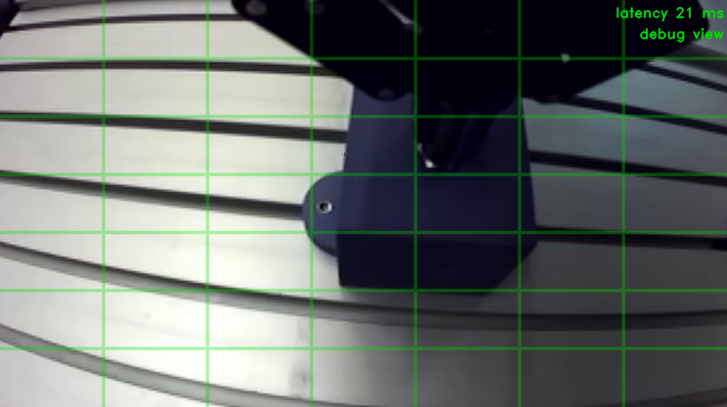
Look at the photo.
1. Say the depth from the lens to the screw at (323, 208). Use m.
0.236 m
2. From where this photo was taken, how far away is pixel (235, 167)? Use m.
0.252 m
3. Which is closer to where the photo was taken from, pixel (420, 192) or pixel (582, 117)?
pixel (420, 192)
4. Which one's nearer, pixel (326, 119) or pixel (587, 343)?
pixel (587, 343)
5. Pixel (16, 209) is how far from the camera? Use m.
0.233 m
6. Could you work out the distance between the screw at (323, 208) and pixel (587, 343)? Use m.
0.156 m
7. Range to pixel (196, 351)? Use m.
0.206 m
